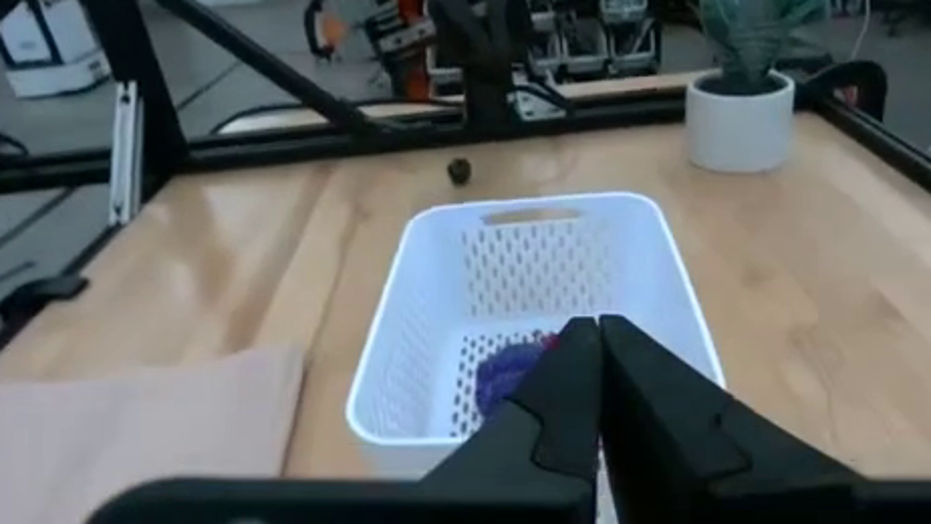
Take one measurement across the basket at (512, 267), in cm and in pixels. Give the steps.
Actual size ≈ 16.6 cm
Opposite edges: (359, 363), (681, 264)
Size in pixels = √((681 - 359)² + (363 - 264)²) = 337 px
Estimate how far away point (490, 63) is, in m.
0.516
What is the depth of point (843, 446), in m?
0.337
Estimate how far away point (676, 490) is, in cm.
6.3
